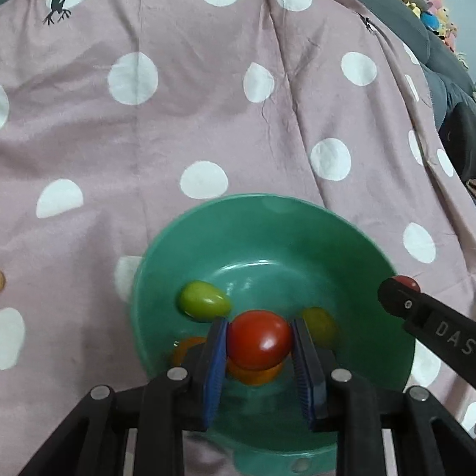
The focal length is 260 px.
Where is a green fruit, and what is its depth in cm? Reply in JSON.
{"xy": [201, 301], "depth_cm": 20.6}
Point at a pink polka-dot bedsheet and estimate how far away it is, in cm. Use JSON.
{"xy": [84, 114], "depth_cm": 21.9}
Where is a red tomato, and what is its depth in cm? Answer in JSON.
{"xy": [258, 336], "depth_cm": 10.5}
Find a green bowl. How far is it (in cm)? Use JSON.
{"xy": [283, 255], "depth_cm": 26.4}
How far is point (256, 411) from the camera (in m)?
0.18
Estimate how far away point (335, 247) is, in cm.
24.3
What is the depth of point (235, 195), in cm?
21.4
